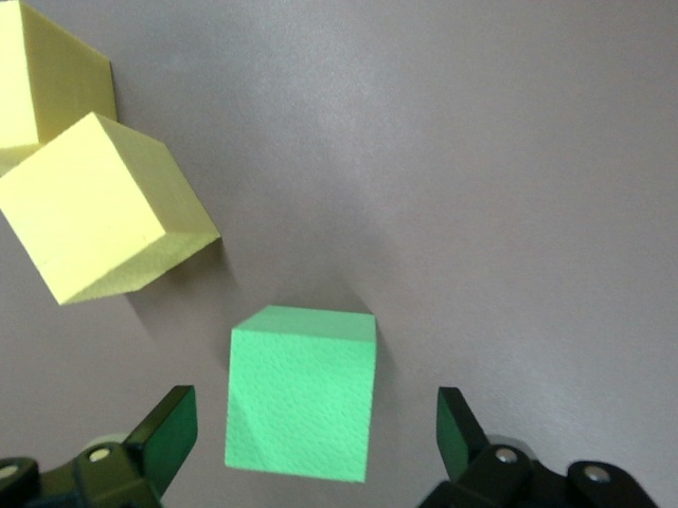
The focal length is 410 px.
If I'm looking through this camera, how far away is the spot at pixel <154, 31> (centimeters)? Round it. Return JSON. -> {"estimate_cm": 23}
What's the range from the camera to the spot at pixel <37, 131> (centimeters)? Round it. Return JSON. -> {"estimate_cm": 18}
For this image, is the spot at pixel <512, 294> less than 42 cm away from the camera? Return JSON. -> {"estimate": true}
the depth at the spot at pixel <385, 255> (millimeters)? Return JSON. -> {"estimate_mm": 227}
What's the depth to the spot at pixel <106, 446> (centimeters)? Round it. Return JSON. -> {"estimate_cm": 11}
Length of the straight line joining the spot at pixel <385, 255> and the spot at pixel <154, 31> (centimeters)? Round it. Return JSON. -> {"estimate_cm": 18}
